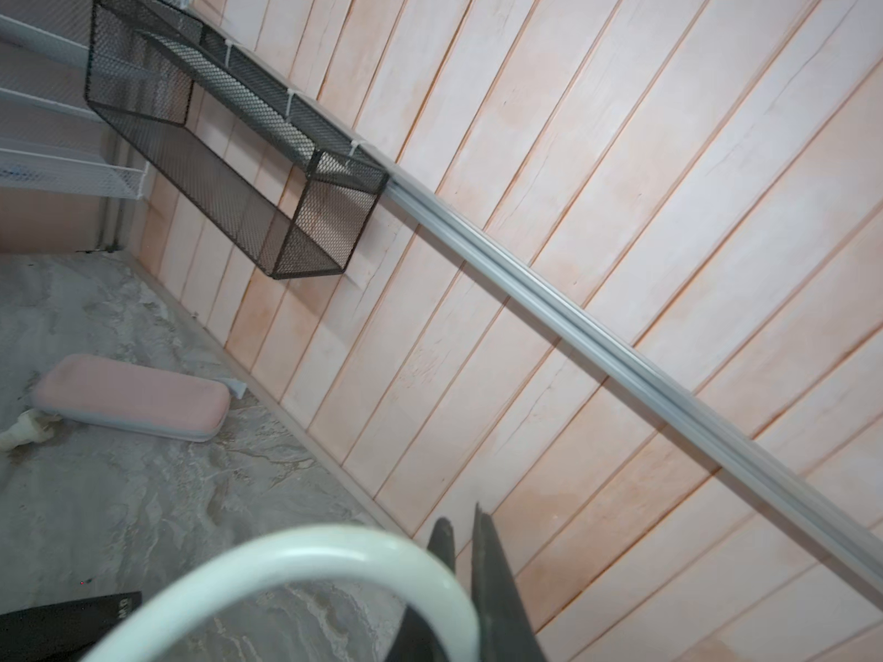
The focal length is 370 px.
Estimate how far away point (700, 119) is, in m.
0.345
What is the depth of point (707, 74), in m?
0.338
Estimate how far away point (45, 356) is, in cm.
44.4
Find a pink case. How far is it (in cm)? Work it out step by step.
Pixel: (95, 389)
Edge pixels: (124, 429), (137, 365)
Size in pixels = sqrt((137 - 124)^2 + (429 - 365)^2) = 65 px
Real size ≈ 7.2 cm
Distance = focal length * real size / size in pixels = 370 * 7.2 / 65 = 41.0 cm
